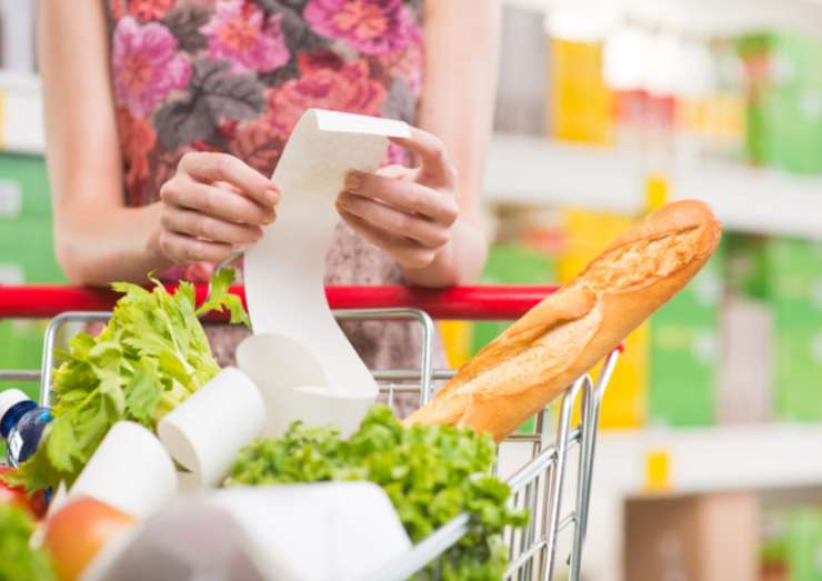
Width-wise, the crusty bread loaf comes in at six centimetres.
